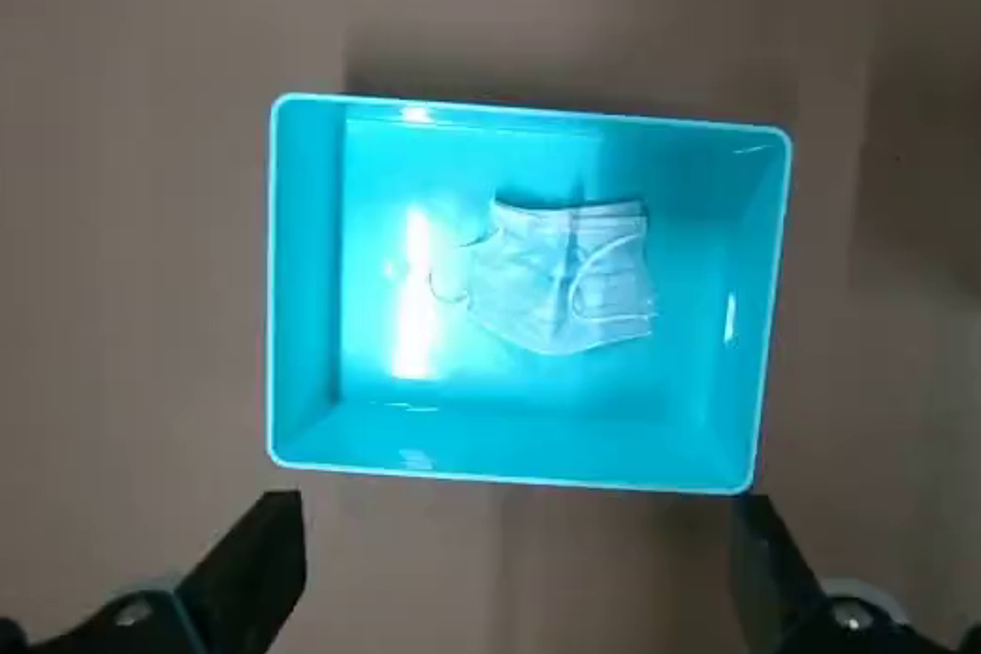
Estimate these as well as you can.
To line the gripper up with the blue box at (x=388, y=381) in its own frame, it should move 133 mm to the left and 90 mm down.
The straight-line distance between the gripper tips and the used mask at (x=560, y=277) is 400 mm.
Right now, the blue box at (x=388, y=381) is 437 mm from the gripper tips.
